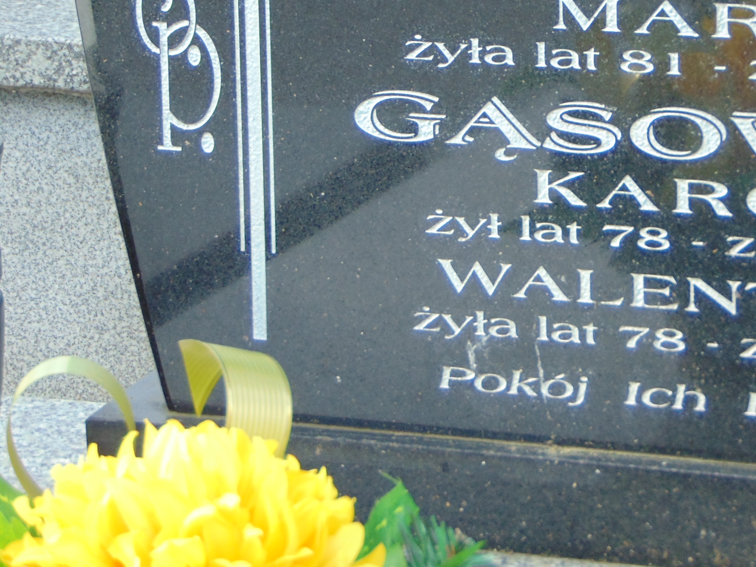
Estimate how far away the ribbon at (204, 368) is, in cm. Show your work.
Edges: (5, 433), (290, 388)
Actual span ≈ 15.8 cm
Apparent span = √((290 − 5)² + (433 − 388)²) = 289 px
Focal length ≈ 3830 px
Distance = focal length × actual span ÷ apparent span = 3830 × 15.8 ÷ 289 = 209.4 cm
